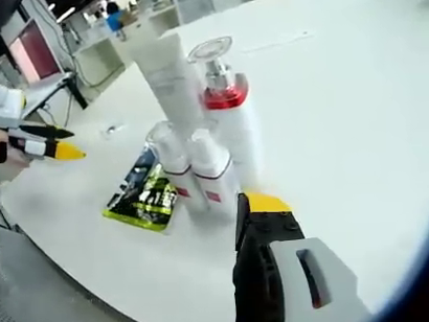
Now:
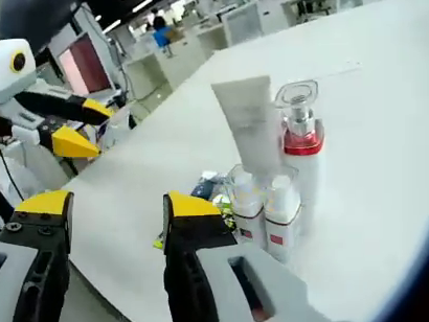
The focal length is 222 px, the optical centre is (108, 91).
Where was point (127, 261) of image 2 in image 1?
[81, 232]
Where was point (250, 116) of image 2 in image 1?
[167, 74]
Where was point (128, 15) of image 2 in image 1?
[82, 2]
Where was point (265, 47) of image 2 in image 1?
[213, 23]
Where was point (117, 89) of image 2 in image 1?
[66, 72]
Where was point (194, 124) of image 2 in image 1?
[140, 99]
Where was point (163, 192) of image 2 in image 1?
[112, 164]
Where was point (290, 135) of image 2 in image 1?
[210, 90]
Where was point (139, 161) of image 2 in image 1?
[90, 138]
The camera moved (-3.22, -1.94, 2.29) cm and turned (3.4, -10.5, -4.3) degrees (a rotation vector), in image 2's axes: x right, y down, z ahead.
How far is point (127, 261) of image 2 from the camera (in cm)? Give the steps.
Same point in image 1: (81, 232)
Lens distortion: too large to triangulate
Depth ≈ 24.6 cm
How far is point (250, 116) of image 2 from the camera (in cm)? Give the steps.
Same point in image 1: (167, 74)
Lens distortion: too large to triangulate
Depth ≈ 15.9 cm
